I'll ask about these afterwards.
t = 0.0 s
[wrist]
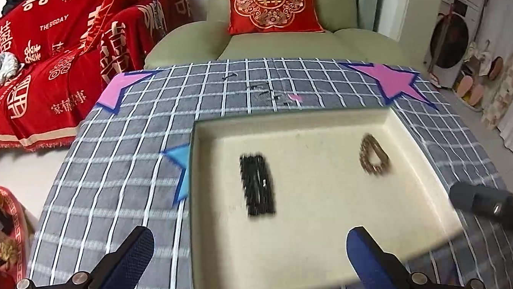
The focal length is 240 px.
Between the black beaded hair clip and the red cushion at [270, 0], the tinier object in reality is the black beaded hair clip.
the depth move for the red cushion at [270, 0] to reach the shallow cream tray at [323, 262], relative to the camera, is closer
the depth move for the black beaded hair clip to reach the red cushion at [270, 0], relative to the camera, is farther
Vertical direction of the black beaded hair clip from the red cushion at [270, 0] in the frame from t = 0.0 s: down
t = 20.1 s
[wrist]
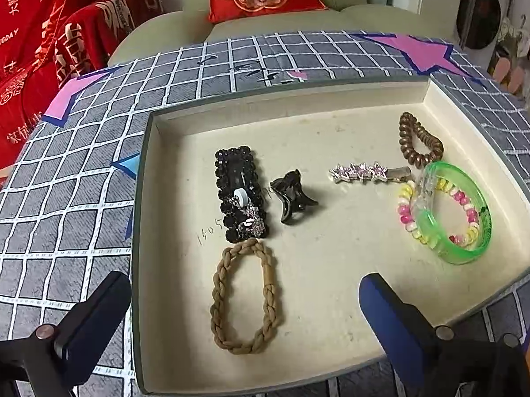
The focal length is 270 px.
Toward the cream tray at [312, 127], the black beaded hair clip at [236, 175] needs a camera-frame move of 7 cm right, 5 cm up and 4 cm forward.
